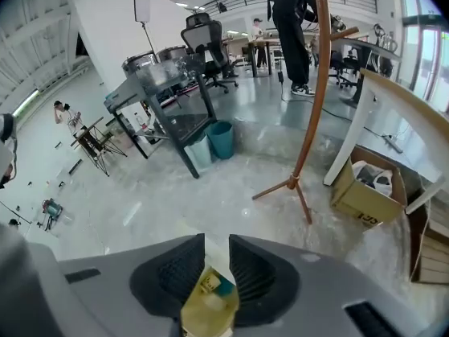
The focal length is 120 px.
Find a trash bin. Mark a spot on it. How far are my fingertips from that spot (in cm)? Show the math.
Where the fingertips would meet: at (207, 235), depth ≈ 10.7 cm
Trash bin: at (221, 150), depth ≈ 101.7 cm
Ahead = object depth − fingertip depth = 101.7 − 10.7 = 91.0 cm
Right of the fingertips ≈ 6.0 cm
Down from the fingertips ≈ -29.2 cm
Straight-line distance = √(ahead² + right² + down²) = √(91.0² + 6.0² + (-29.2)²) = 95.8 cm
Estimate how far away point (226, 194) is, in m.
0.890
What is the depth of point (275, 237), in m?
0.621
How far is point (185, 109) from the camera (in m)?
1.465
